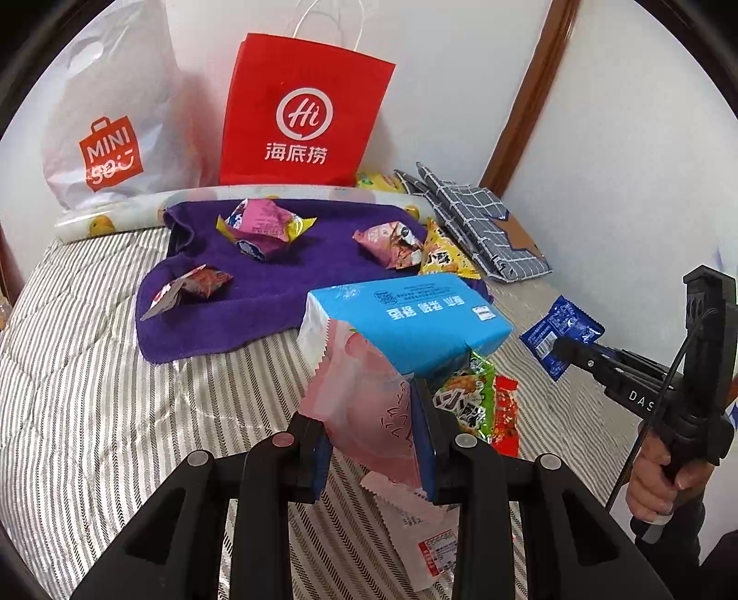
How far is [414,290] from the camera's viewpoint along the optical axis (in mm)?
218

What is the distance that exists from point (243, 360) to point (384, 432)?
138 millimetres

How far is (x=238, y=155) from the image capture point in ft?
1.087

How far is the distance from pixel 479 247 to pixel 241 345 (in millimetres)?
396

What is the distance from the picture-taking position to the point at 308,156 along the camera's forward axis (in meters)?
0.381

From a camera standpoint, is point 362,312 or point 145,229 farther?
point 145,229

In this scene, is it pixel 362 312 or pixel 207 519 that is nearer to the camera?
pixel 207 519

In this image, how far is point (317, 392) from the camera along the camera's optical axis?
0.100m

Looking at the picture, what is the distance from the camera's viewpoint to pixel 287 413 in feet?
0.575

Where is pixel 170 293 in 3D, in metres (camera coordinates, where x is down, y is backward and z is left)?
(-0.013, -0.139, 0.123)

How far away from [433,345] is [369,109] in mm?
383

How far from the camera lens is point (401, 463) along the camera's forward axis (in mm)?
101

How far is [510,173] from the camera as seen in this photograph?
67.2 centimetres

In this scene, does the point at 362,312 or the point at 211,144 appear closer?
the point at 362,312

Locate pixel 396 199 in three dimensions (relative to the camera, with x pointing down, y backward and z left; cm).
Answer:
(-19.9, -46.5, -3.8)

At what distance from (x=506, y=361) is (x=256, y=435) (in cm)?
25.6

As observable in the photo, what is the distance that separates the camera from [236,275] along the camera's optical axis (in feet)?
0.842

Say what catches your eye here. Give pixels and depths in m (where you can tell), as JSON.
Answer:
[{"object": "pink snack packet", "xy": [365, 397], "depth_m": 0.103}, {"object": "white Miniso bag", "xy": [106, 125]}, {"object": "red paper bag", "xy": [300, 116], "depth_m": 0.329}, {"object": "purple towel", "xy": [277, 296], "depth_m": 0.202}, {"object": "white wrapper", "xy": [415, 531], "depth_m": 0.124}]
